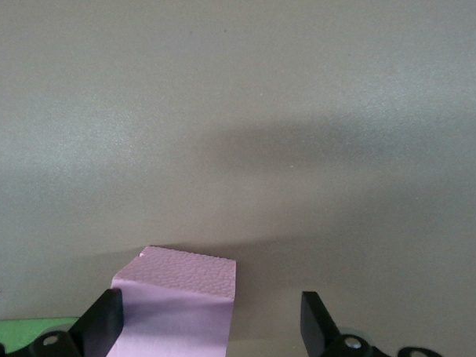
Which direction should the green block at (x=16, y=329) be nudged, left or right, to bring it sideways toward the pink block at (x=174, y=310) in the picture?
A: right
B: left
A
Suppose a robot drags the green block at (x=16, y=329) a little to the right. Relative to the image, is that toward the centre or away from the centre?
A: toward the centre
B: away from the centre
A
